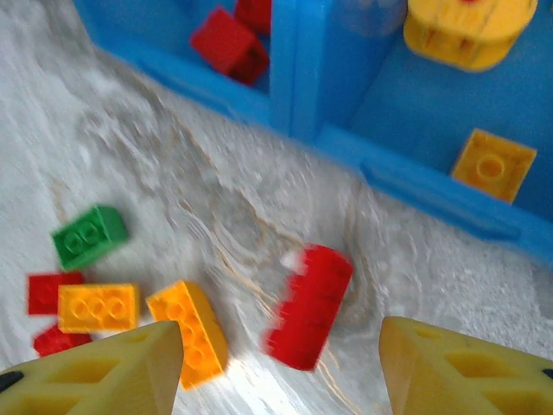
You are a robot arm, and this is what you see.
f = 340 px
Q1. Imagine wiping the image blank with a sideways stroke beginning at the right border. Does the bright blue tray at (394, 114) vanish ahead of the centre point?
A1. yes

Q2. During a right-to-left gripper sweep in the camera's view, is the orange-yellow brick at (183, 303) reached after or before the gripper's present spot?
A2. after

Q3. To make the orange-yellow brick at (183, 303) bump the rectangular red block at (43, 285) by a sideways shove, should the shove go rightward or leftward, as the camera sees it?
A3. leftward

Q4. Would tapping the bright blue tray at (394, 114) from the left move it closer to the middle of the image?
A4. no

